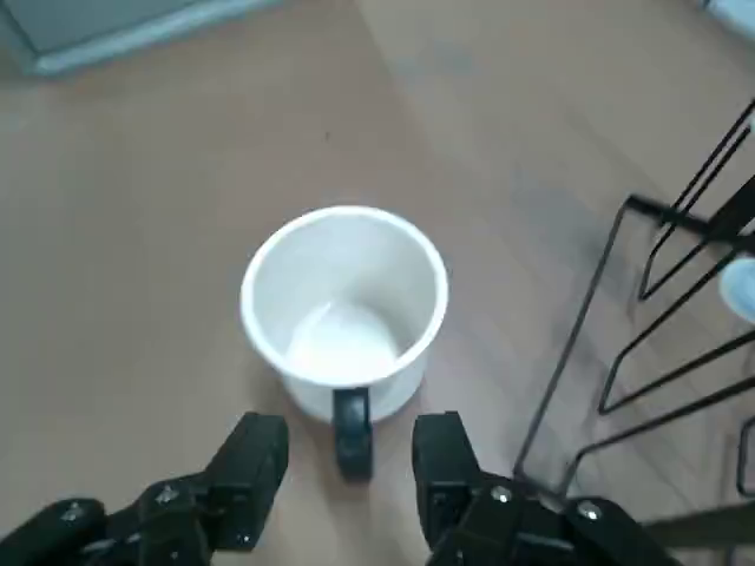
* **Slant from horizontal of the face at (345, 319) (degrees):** 4 deg
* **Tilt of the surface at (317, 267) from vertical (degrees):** 3 deg
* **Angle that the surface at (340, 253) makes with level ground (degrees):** 85 deg
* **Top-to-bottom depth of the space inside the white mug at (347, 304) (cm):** 8.4 centimetres
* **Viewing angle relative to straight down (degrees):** 32 deg
